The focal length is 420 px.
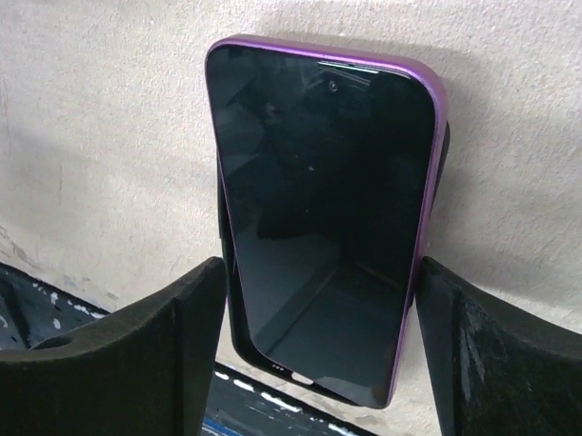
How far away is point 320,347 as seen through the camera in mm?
167

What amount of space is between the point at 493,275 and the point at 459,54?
0.245ft

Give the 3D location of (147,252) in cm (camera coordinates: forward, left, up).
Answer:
(22.0, 7.4, -1.8)

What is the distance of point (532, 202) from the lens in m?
0.119

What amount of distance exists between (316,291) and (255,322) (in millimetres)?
42

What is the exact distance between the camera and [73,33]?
6.41 inches

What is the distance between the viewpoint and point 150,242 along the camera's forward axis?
0.212m

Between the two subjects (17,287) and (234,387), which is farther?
(17,287)

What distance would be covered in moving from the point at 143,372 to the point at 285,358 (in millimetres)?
109

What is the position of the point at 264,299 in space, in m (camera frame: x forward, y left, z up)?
(0.167, 0.010, -0.033)

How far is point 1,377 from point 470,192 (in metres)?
0.121

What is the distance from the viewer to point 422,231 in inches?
4.59

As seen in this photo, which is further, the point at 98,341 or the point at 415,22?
the point at 415,22

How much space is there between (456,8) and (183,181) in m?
0.122

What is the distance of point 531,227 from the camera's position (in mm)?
123

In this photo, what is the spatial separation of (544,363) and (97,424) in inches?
2.78

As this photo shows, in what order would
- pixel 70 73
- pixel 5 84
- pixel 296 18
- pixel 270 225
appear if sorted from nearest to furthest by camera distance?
pixel 296 18
pixel 270 225
pixel 70 73
pixel 5 84

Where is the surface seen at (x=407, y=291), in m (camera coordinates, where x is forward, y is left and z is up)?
(0.130, -0.037, -0.024)

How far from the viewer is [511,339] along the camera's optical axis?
7.3 cm

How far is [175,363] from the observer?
0.327ft

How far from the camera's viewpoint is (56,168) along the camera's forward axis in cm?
21.4

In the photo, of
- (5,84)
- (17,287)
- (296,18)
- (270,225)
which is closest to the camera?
(296,18)

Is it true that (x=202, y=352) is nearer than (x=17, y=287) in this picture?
Yes
